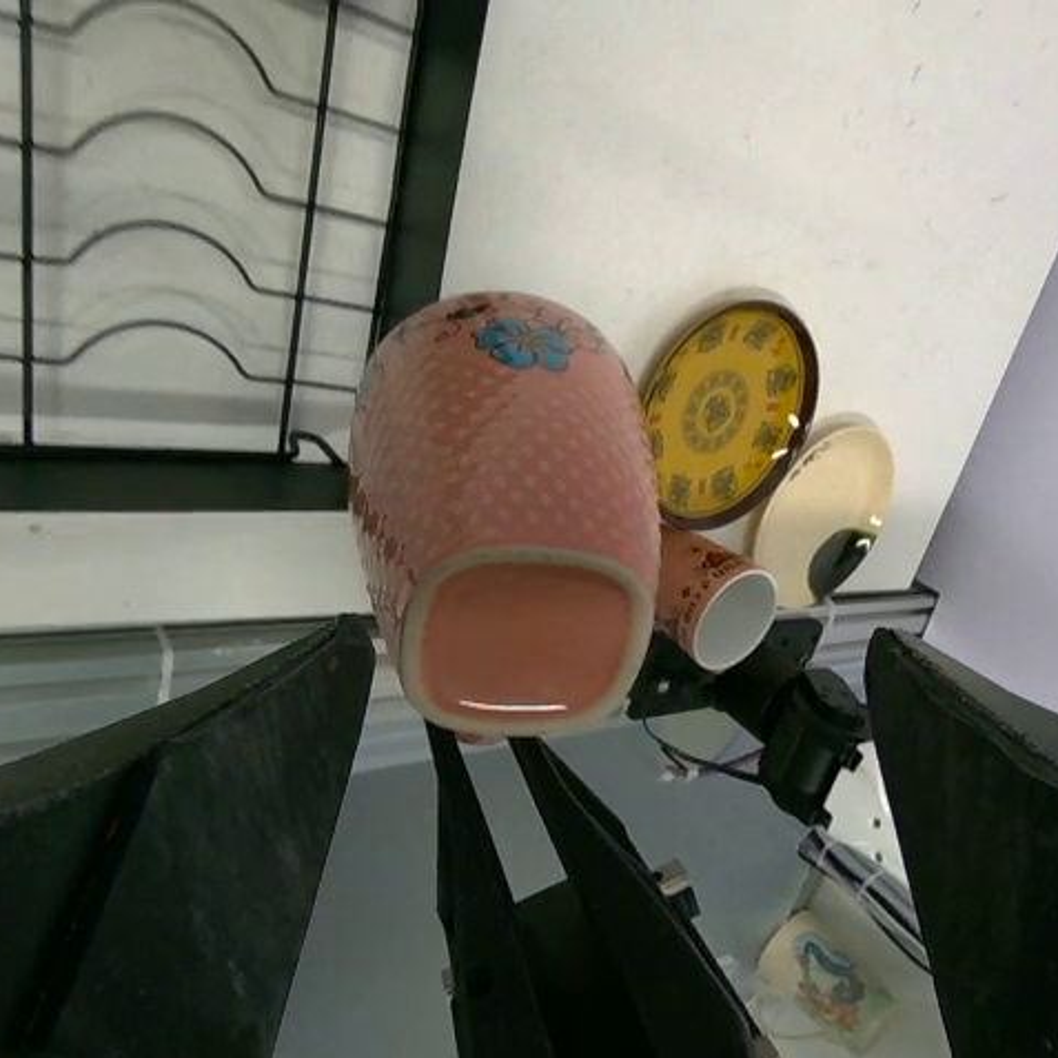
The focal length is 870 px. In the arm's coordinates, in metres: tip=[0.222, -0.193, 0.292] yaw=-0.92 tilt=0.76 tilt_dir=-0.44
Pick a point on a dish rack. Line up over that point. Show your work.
Dish rack: pixel (198, 189)
Spot straight below the gripper: (570, 604)
Gap right in the image ≈ 0.017 m (as if seen from straight overhead; perspective puts the point's pixel left of the landing spot)
Gap up in the image ≈ 0.034 m
Image right, in the arm's axes = (cos(yaw), sin(yaw)) = (cos(-0.92), sin(-0.92)) = (0.606, -0.796)
Image up, in the arm's axes = (-sin(yaw), cos(yaw)) = (0.796, 0.606)
Move = gap right * image right + gap up * image up = 0.017 * (0.606, -0.796) + 0.034 * (0.796, 0.606) = (0.037, 0.007) m
Target = tip + move = (0.222, -0.193) + (0.037, 0.007) = (0.259, -0.186) m
Length of the move = sqrt(0.037^2 + 0.007^2) = 0.038 m
Already lined up (within 0.02 m)? 0.038 >= 0.02, so no
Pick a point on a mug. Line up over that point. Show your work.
Mug: pixel (504, 509)
Spot straight below the gripper: (570, 604)
Gap right in the image ≈ -0.006 m
Gap up in the image ≈ 0.017 m
Image right, in the arm's axes = (cos(yaw), sin(yaw)) = (cos(-0.92), sin(-0.92)) = (0.606, -0.796)
Image up, in the arm's axes = (-sin(yaw), cos(yaw)) = (0.796, 0.606)
Move = gap right * image right + gap up * image up = -0.006 * (0.606, -0.796) + 0.017 * (0.796, 0.606) = (0.010, 0.015) m
Target = tip + move = (0.222, -0.193) + (0.010, 0.015) = (0.232, -0.178) m
Length of the move = sqrt(0.010^2 + 0.015^2) = 0.018 m
Already lined up (within 0.02 m)? 0.018 < 0.02, so yes
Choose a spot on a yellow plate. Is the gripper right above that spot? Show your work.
Yellow plate: pixel (730, 398)
Spot straight below the gripper: (570, 604)
Gap right in the image ≈ 0.299 m
Gap up in the image ≈ -0.123 m (as if seen from straight overhead; perspective puts the point's pixel above the landing spot)
Image right, in the arm's axes = (cos(yaw), sin(yaw)) = (cos(-0.92), sin(-0.92)) = (0.606, -0.796)
Image up, in the arm's axes = (-sin(yaw), cos(yaw)) = (0.796, 0.606)
Move = gap right * image right + gap up * image up = 0.299 * (0.606, -0.796) + (-0.123) * (0.796, 0.606) = (0.083, -0.313) m
Target = tip + move = (0.222, -0.193) + (0.083, -0.313) = (0.305, -0.506) m
Length of the move = sqrt(0.083^2 + (-0.313)^2) = 0.324 m
Lined up (within 0.02 m)? 0.324 >= 0.02, so no
